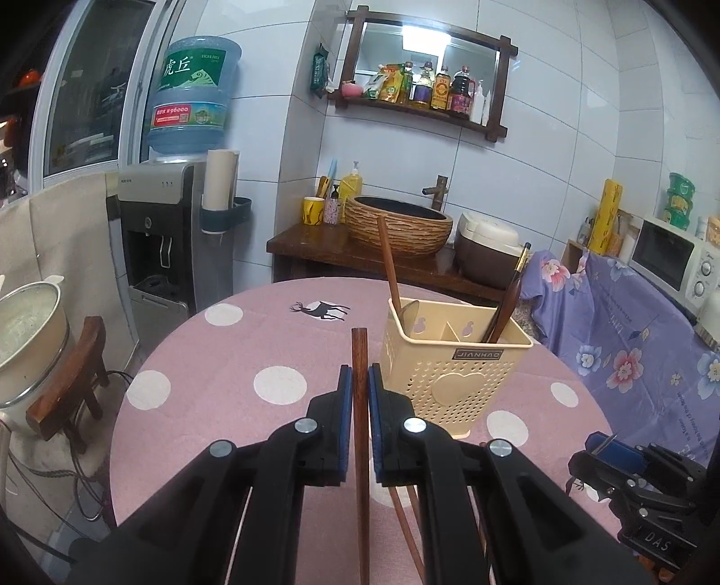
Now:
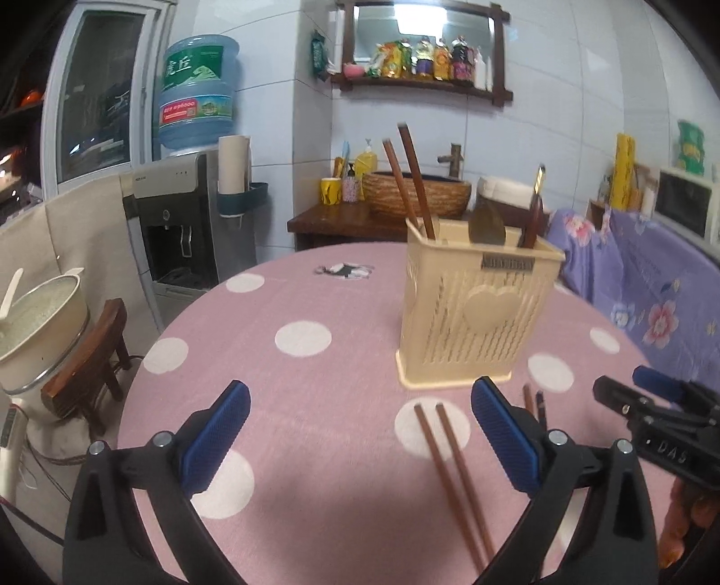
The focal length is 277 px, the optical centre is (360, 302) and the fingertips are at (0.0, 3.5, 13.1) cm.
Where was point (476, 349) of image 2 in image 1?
[439, 416]
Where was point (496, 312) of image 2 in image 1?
[462, 390]
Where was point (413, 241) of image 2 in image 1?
[393, 326]
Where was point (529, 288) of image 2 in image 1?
[495, 371]
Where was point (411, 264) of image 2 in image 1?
[389, 342]
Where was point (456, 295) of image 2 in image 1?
[427, 378]
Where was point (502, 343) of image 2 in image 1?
[464, 410]
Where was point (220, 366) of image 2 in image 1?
[202, 407]
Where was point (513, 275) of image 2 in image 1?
[482, 362]
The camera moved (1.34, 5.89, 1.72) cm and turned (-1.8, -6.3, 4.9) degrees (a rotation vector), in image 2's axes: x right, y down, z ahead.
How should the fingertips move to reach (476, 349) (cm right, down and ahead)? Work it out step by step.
In image 1: (439, 416)
Lens distortion: too large to triangulate
Estimated depth ≈ 24.7 cm
Right of the camera ≈ 11.2 cm
Down from the camera ≈ 4.6 cm
From the fingertips = (right, down, depth) − fingertips = (11.2, 4.6, 24.7) − (0.0, 3.5, 13.1) = (11.2, 1.1, 11.6) cm
Is that point where the fingertips would close? no
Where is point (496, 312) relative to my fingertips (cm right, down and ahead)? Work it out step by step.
In image 1: (462, 390)
Lens distortion: too large to triangulate
Estimated depth ≈ 22.2 cm
Right of the camera ≈ 12.0 cm
Down from the camera ≈ 1.0 cm
From the fingertips = (right, down, depth) − fingertips = (12.0, 1.0, 22.2) − (0.0, 3.5, 13.1) = (12.0, -2.5, 9.1) cm
Is that point where the fingertips would close? no
